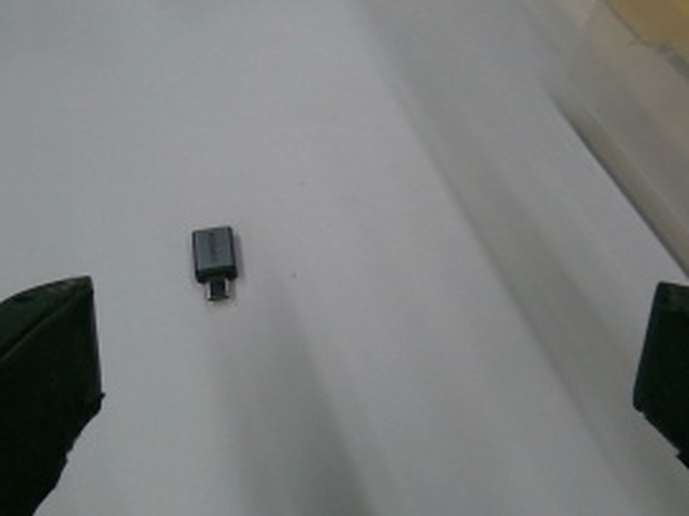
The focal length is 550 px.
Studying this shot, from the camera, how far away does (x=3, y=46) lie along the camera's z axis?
239 mm

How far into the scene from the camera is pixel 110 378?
177mm

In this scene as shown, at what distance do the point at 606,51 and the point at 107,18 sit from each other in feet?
0.695

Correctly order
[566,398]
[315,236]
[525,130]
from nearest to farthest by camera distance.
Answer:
[566,398], [315,236], [525,130]

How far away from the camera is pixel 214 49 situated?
24.3 cm

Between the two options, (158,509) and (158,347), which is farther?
(158,347)

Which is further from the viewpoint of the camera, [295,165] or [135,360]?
[295,165]

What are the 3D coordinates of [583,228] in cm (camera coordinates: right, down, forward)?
(8.9, -1.1, 21.1)

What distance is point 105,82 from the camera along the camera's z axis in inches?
9.13

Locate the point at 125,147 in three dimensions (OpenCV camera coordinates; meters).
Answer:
(-0.089, -0.045, 0.217)

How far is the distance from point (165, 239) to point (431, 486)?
12.4 centimetres

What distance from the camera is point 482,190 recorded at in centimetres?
21.6

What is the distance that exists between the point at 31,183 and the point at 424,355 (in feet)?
0.535

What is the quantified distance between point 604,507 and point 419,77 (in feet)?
0.574

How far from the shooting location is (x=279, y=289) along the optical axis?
0.194m

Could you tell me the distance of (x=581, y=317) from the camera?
195 millimetres

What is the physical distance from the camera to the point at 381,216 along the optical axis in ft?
0.685

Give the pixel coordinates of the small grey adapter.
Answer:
[211, 256]
